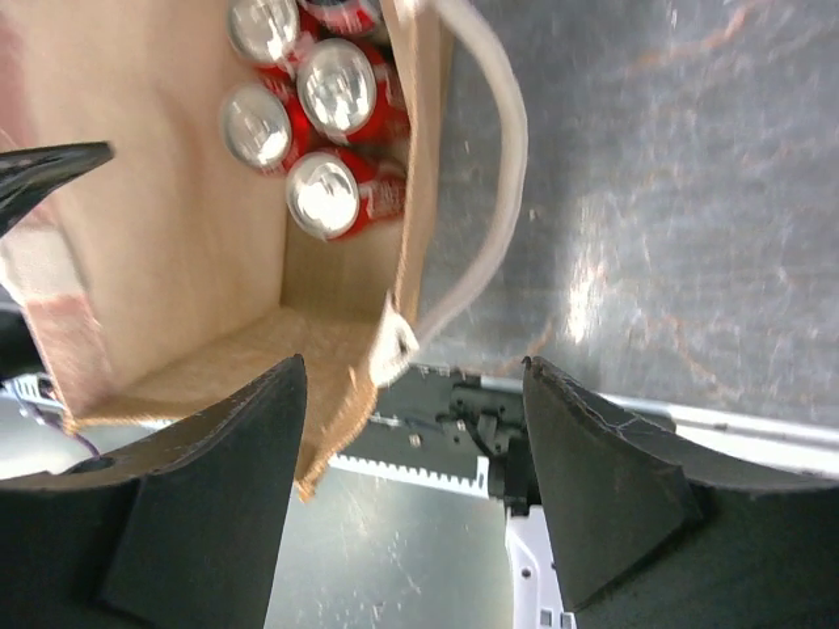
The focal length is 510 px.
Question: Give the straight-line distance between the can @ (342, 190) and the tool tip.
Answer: 22.8 cm

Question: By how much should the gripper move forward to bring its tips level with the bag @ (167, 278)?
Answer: 16.4 cm

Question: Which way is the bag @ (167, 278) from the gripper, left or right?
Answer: left

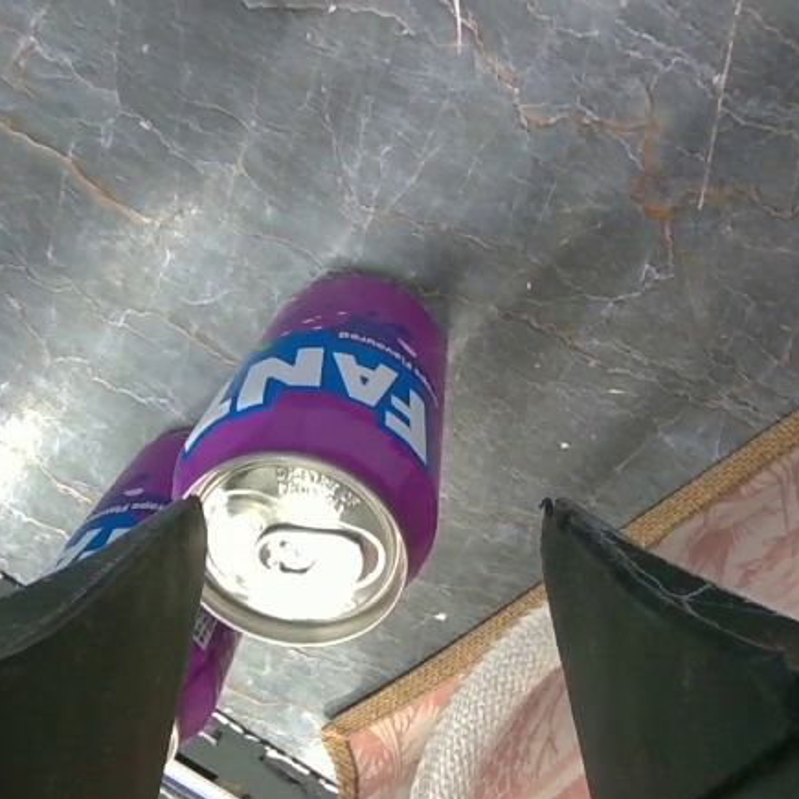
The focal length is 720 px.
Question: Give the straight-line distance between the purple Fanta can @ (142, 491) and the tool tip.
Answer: 11.6 cm

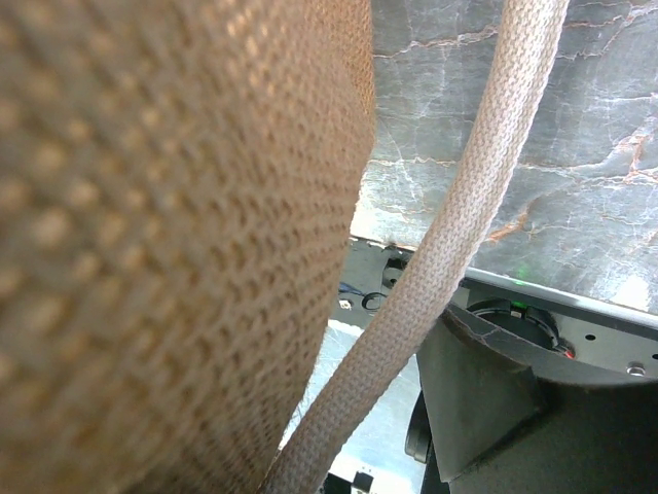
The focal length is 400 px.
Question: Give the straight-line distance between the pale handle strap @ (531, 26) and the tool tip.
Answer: 10.2 cm

